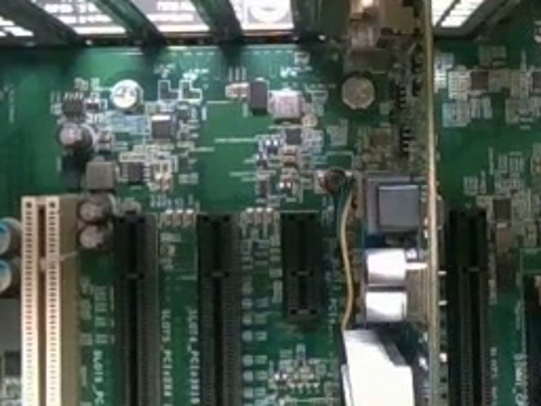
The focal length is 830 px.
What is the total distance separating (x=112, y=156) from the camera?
0.21m

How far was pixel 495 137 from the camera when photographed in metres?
0.21

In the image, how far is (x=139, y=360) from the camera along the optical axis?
21.2 cm

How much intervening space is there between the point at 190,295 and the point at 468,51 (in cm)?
9.4

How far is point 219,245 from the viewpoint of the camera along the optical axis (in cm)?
21.0

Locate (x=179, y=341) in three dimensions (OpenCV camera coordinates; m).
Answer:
(-0.022, 0.034, 0.212)

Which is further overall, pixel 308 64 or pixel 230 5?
pixel 308 64

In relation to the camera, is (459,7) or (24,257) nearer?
(459,7)

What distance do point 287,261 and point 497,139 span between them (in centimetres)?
6.1

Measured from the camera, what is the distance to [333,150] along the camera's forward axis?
0.21m

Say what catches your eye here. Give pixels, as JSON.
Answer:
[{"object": "gpu", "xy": [386, 255]}]

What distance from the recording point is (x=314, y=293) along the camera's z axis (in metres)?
0.21

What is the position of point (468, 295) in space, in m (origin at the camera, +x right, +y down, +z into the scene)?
(0.049, 0.023, 0.206)

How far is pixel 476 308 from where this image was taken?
0.21 meters

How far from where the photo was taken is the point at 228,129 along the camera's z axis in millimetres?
211

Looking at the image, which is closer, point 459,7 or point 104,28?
point 459,7

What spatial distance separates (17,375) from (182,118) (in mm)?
76

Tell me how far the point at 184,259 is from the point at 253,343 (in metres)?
0.03
